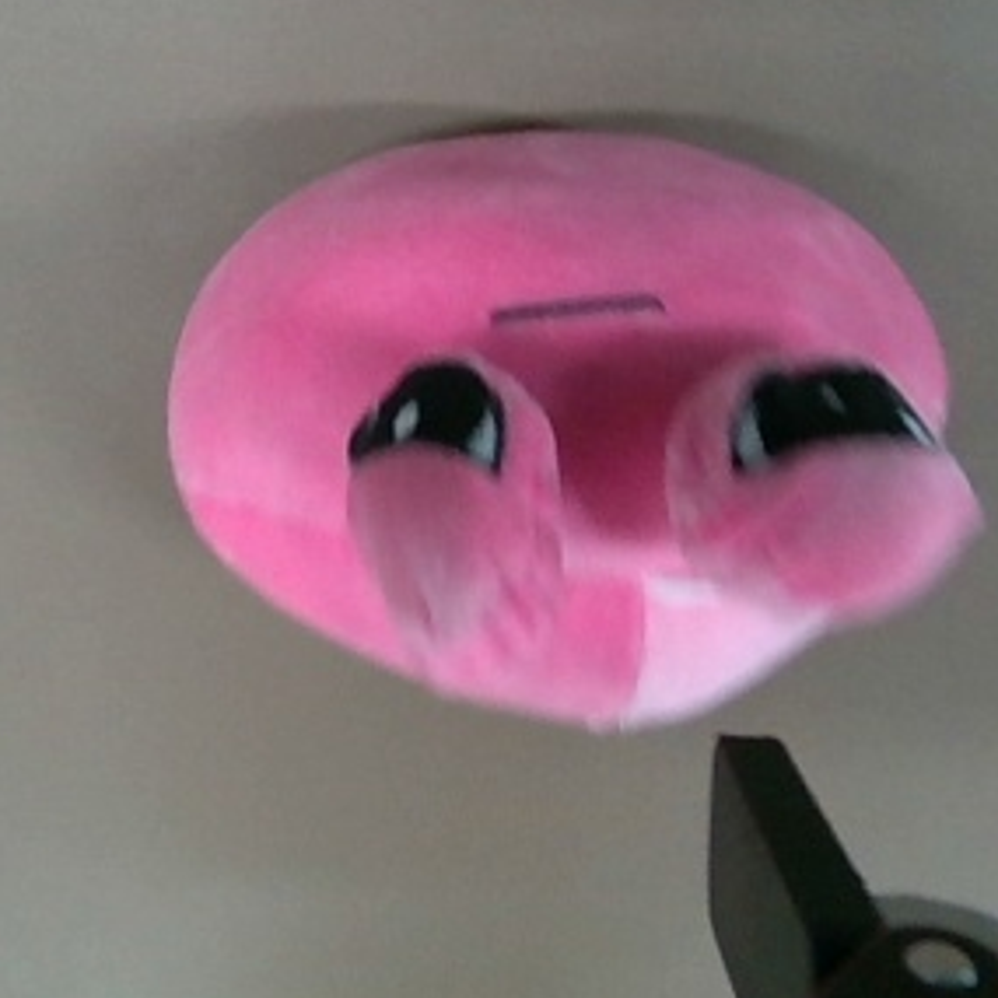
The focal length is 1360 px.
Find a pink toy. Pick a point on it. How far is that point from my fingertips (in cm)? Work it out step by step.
Where the fingertips would meet: at (311, 815), depth ≈ 16.4 cm
Pink toy: at (709, 418), depth ≈ 25.5 cm
Ahead = object depth − fingertip depth = 25.5 − 16.4 = 9.1 cm
Right of the fingertips ≈ 6.9 cm
Down from the fingertips ≈ -4.0 cm
Total distance = √(ahead² + right² + down²) = √(9.1² + 6.9² + (-4.0)²) = 12.1 cm
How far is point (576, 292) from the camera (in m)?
0.291
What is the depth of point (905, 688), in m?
0.459
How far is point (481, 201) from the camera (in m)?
0.306
